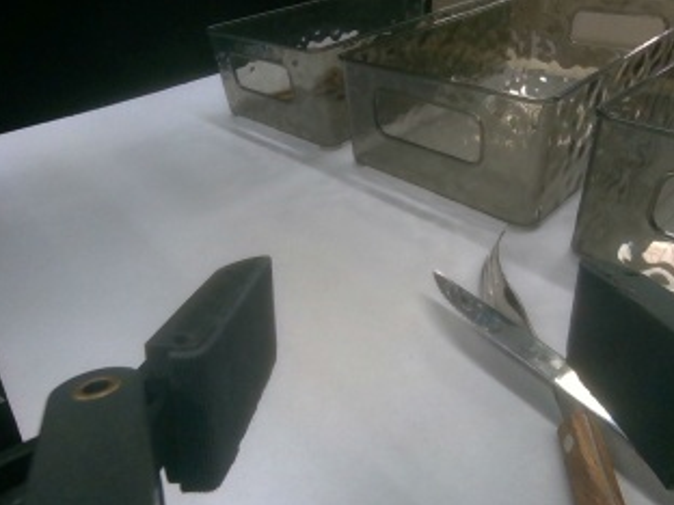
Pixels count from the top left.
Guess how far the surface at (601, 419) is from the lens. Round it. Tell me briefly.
Roughly 0.15 m.
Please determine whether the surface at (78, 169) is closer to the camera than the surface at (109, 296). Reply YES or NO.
NO.
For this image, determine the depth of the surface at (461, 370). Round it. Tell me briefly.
It's roughly 0.19 m from the lens.
